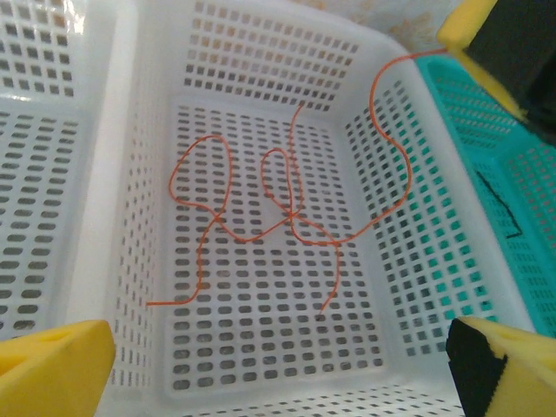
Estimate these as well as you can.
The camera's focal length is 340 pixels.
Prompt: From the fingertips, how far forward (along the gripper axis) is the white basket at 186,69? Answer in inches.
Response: About 11.0 in.

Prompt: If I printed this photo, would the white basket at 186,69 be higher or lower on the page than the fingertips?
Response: Higher.

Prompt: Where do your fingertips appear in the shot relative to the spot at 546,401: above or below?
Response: Above.

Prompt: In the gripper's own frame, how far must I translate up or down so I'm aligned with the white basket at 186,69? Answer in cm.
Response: Up: 5.0 cm.

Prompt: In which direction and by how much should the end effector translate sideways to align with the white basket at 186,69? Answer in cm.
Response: Left: 8.9 cm.

